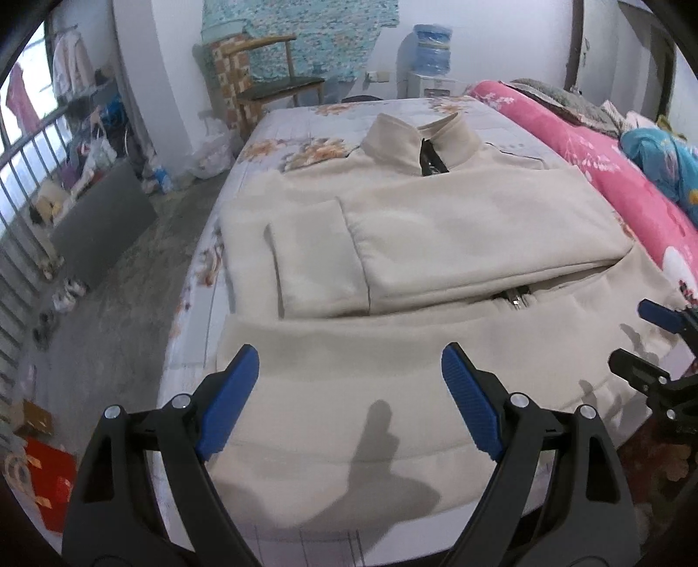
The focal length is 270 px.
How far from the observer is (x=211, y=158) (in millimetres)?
1249

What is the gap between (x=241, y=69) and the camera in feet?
4.044

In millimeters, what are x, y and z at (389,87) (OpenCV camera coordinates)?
(285, -1424, 1614)

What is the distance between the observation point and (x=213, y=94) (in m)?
1.377

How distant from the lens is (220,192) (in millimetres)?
344

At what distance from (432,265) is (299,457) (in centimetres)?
16.6

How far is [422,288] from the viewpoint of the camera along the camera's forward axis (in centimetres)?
18.7

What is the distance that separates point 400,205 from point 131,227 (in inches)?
55.38

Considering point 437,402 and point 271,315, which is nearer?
point 437,402

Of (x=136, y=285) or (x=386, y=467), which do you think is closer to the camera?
(x=386, y=467)

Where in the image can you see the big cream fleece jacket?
[393, 332]

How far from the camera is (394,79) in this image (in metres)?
1.569

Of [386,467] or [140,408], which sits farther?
[140,408]

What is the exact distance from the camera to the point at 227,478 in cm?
12.0

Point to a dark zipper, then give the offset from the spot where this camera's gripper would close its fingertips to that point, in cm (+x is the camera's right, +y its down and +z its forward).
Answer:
[432, 159], offset (11.0, -19.4, 19.3)

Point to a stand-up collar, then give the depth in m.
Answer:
[419, 135], 0.309 m

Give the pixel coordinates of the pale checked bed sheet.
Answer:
(306,539)

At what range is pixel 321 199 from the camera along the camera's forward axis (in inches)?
10.44

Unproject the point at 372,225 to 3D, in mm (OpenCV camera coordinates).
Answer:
(18, -45, 224)

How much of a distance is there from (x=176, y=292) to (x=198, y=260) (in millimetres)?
763

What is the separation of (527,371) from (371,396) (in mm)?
109
